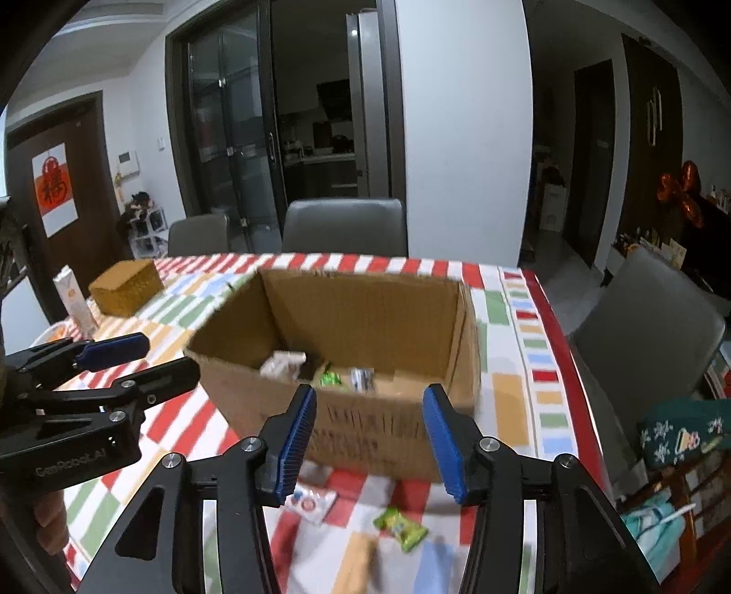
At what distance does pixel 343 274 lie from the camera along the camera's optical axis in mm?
291

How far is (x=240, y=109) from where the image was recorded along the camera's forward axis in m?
1.25

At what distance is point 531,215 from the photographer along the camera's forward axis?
9.596ft

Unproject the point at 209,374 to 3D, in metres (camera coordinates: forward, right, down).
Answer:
(0.201, -0.131, 0.049)

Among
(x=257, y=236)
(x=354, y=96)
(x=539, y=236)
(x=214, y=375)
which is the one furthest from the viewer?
(x=539, y=236)

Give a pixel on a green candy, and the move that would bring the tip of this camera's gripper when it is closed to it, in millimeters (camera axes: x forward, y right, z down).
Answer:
[401, 528], offset (68, 27, 154)

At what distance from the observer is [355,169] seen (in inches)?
122.04

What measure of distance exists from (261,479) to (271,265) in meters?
0.67

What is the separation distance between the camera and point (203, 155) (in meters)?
1.48

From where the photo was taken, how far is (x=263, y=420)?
0.22 meters

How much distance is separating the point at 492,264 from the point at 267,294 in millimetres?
1317

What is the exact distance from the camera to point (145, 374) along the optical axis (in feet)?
0.33

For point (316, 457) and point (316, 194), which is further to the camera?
point (316, 194)

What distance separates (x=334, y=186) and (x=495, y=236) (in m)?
2.58

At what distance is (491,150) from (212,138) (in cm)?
169.2

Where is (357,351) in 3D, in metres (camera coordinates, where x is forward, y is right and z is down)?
(0.349, -0.016, 0.046)

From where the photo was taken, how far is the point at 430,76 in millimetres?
888

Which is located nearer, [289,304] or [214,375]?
[214,375]
